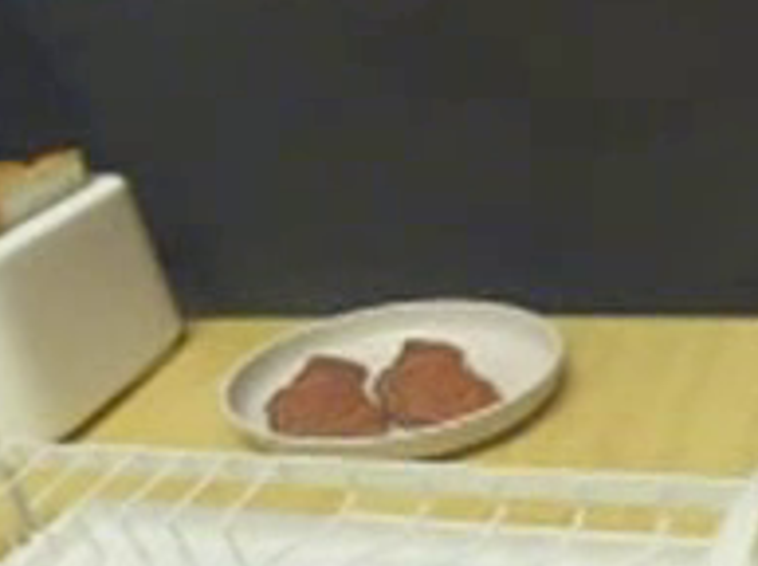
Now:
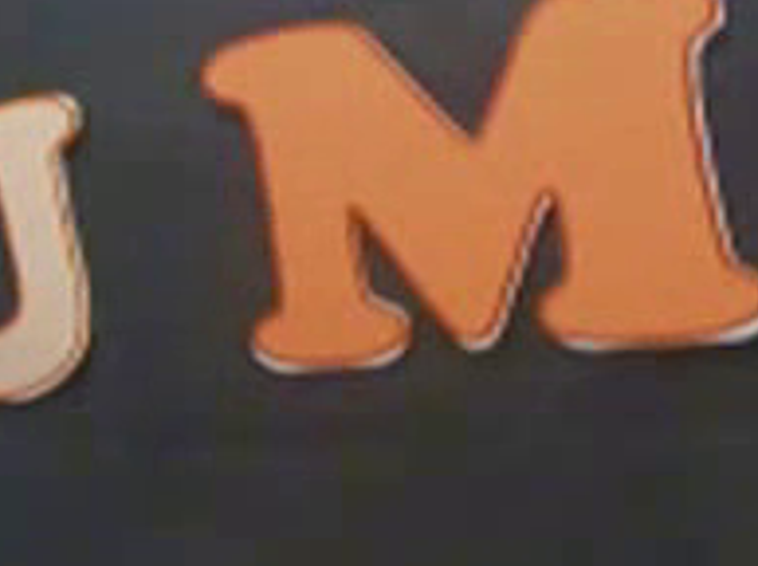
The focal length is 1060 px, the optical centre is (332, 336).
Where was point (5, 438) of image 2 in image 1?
out of view
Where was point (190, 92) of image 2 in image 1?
out of view
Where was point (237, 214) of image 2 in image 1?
out of view
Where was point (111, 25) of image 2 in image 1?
out of view
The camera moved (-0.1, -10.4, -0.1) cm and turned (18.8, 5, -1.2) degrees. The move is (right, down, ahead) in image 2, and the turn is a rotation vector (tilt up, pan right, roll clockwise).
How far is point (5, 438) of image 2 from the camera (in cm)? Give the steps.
Match in image 1: out of view, so can't triangulate
Estimated depth ≈ 98.1 cm
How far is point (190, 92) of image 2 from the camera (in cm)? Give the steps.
Match in image 1: out of view, so can't triangulate
Estimated depth ≈ 87.1 cm
